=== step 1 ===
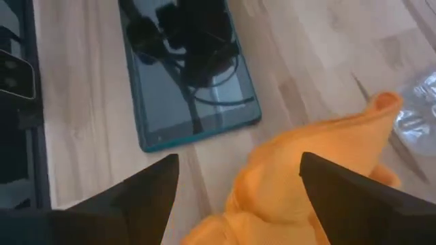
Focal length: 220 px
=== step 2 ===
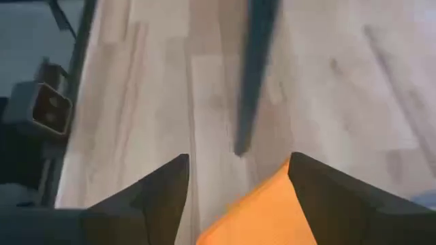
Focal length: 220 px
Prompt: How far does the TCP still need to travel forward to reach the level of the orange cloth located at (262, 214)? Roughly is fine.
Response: 5 cm

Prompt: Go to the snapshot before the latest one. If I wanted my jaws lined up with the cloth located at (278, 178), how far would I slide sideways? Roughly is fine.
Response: Right by 2 cm

